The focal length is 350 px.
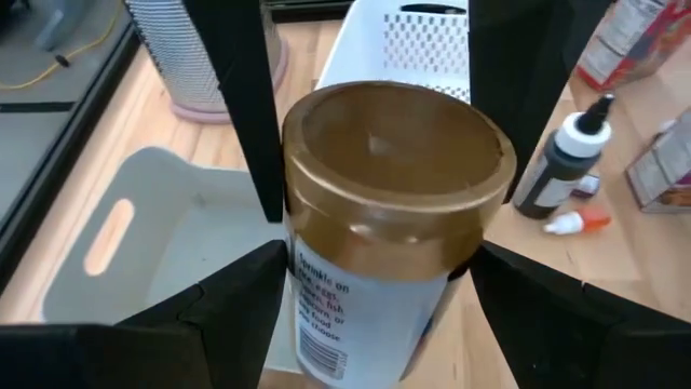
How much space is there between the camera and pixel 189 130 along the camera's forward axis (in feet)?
1.255

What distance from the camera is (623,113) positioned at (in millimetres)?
345

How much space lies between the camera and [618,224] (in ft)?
0.935

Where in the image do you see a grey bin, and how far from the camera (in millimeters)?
[141, 228], 275 millimeters

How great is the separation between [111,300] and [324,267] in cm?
23.4

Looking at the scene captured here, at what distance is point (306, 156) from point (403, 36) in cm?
32.2

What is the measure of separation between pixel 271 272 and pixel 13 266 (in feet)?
1.162

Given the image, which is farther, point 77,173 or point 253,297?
point 77,173

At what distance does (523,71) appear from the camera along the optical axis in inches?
3.60

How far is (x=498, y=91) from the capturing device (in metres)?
0.100

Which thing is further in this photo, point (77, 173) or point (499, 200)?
point (77, 173)

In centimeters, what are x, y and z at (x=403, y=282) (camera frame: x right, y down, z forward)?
(1.3, 2.0, 8.4)

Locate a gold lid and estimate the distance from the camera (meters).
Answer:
(394,162), 0.095 meters

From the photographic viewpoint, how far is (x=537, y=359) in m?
0.076

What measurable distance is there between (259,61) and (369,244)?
4.6 cm

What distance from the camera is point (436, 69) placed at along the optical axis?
37.4 centimetres

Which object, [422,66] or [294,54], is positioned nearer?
[422,66]

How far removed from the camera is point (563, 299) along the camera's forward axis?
0.219 ft

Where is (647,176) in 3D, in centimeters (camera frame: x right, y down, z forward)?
(24.5, -1.7, 28.4)
